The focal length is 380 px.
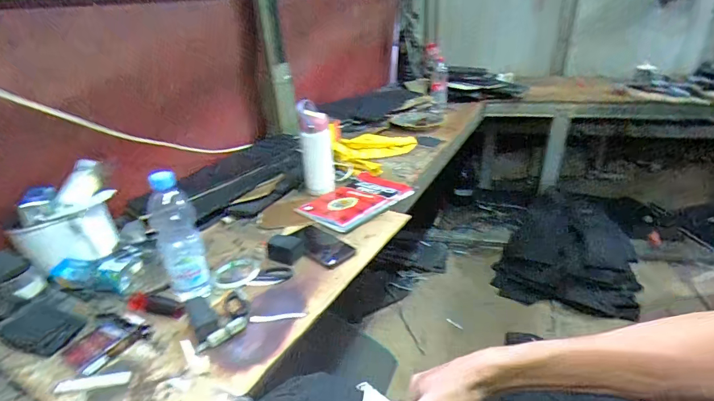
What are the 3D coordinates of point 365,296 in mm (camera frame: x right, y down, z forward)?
(39, 429, 1709)

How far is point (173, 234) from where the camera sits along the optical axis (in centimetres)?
65.6

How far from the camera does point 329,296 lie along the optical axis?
661 mm

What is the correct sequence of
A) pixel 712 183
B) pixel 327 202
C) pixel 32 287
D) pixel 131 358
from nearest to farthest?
pixel 131 358, pixel 32 287, pixel 327 202, pixel 712 183

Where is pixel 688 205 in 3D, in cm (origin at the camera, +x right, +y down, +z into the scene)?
(190.5, 2.8, 221.0)

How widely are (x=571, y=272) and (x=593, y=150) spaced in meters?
0.796

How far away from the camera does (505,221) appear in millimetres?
2238

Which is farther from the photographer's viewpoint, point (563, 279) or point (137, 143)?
point (563, 279)

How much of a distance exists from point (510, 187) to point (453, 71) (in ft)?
3.580

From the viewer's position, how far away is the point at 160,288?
69.6 cm

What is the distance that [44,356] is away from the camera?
1.858ft

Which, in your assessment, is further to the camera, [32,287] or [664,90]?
[664,90]

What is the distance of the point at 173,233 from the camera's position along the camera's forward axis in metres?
0.657

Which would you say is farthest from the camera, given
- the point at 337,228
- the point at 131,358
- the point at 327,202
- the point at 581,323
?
the point at 581,323

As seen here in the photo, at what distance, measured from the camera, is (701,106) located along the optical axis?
66.68 inches

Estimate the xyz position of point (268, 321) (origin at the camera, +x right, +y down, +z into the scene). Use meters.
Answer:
(-0.145, 0.197, 0.628)

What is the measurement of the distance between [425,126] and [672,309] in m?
1.469

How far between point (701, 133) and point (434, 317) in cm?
179.5

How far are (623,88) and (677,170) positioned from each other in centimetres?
78.5

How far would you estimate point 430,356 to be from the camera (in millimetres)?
1513

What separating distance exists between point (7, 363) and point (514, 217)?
2238mm

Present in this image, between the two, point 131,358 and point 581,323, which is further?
point 581,323

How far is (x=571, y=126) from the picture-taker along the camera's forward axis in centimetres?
181.7
